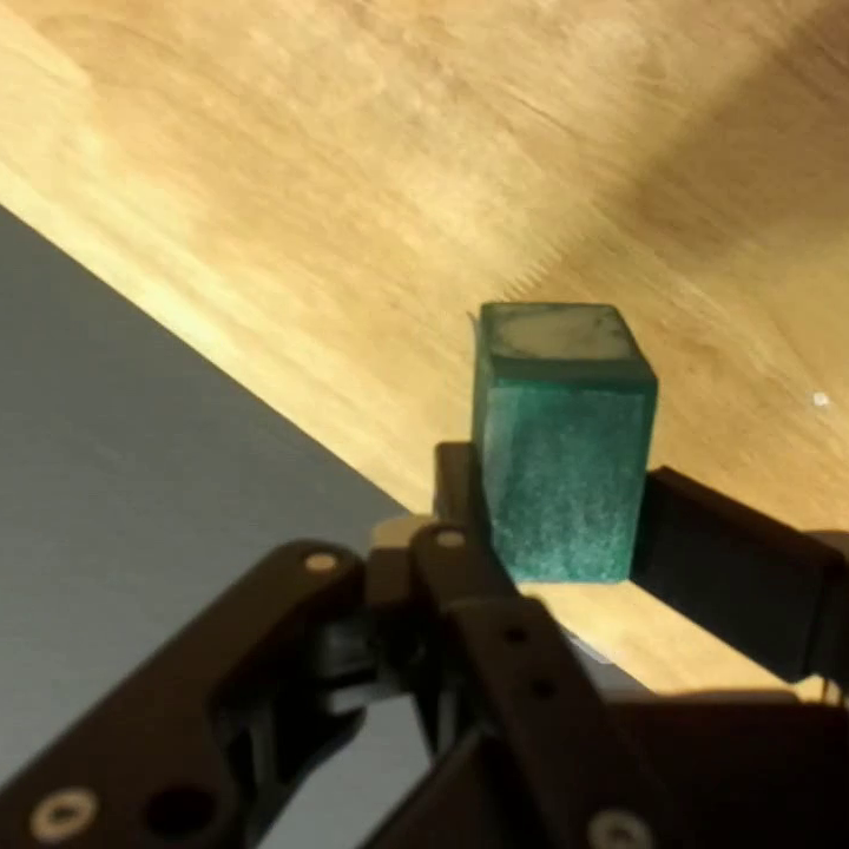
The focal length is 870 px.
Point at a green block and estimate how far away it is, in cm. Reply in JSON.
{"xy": [564, 384], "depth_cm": 14.4}
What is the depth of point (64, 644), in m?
0.506
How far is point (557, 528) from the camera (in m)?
0.153
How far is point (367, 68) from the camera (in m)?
0.239
